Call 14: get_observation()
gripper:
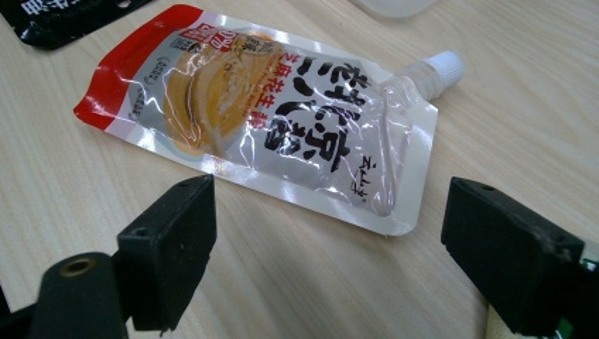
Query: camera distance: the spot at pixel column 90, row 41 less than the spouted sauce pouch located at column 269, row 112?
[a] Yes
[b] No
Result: b
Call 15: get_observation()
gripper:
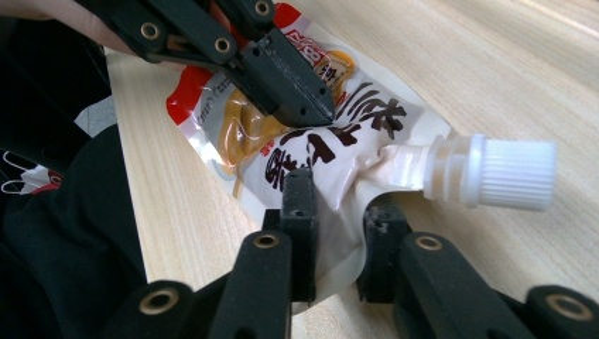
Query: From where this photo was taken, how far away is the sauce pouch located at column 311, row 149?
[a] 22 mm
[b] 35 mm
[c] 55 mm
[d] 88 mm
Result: d
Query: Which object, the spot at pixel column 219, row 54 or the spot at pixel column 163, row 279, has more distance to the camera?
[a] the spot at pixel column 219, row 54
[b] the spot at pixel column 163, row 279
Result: b
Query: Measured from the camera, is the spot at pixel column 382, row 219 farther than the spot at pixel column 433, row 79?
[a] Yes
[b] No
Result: b
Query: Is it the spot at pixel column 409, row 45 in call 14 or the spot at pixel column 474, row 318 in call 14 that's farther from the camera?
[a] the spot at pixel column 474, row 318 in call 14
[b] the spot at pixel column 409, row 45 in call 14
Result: b
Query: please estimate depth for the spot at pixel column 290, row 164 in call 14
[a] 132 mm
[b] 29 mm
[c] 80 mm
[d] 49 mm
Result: a
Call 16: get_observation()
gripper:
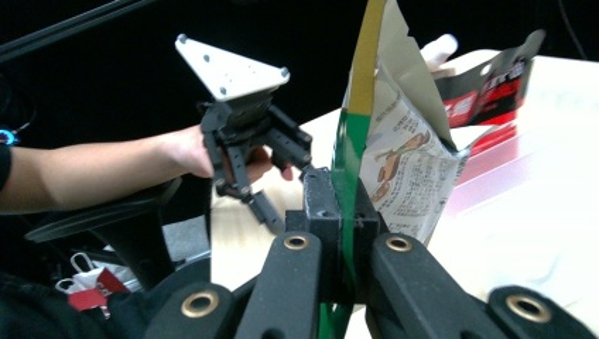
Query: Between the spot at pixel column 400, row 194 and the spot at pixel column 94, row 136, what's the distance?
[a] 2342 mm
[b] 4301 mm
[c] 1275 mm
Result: c
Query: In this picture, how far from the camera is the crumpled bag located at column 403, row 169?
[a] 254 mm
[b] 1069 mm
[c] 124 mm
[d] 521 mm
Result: c
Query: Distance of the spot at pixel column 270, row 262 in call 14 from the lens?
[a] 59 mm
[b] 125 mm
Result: b
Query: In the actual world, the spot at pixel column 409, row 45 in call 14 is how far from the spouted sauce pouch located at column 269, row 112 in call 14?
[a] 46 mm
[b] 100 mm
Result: b
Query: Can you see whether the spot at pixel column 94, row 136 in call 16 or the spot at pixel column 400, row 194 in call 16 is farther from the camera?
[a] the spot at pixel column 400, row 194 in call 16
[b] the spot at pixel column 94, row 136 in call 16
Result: b
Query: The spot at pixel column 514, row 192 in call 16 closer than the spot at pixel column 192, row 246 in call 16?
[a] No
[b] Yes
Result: b
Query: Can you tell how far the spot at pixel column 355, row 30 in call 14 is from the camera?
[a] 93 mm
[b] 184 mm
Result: b
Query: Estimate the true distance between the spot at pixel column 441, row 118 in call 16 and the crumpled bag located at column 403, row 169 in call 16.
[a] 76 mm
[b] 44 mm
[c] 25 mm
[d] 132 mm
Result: c
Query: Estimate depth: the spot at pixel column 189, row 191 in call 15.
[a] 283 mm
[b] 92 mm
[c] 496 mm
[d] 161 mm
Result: d
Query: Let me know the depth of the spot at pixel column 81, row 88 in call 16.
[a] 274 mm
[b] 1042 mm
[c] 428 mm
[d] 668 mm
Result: b
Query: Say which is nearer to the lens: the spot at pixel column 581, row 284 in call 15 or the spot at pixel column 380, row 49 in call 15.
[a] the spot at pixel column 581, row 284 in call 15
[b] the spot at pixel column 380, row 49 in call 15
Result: a
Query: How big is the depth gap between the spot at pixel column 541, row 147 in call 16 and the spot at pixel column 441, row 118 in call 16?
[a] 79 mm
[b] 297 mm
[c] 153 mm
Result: c
